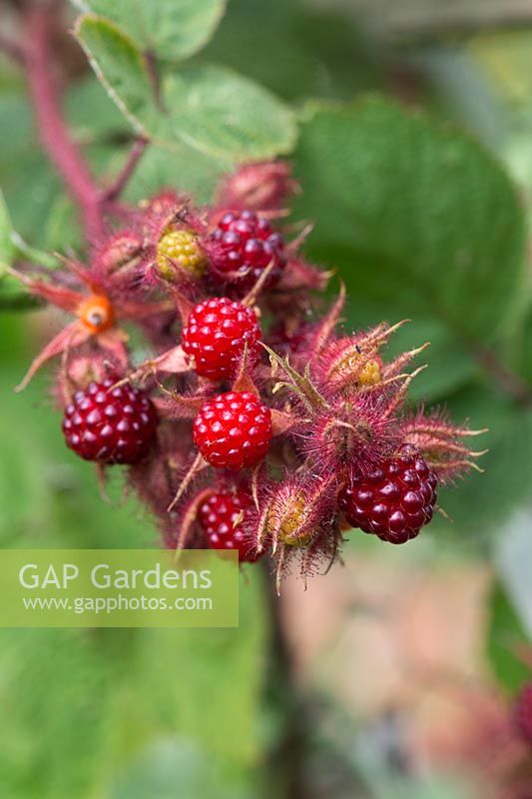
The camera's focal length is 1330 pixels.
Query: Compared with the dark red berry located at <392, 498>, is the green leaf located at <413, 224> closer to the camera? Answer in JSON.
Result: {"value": false}
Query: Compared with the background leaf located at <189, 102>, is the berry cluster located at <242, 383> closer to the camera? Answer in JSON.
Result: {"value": true}
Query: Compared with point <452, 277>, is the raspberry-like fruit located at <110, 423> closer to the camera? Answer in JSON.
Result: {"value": true}
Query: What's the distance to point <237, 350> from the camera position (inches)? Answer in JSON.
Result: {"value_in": 6.1}
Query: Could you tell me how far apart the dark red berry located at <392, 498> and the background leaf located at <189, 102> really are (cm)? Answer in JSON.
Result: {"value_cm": 8.1}
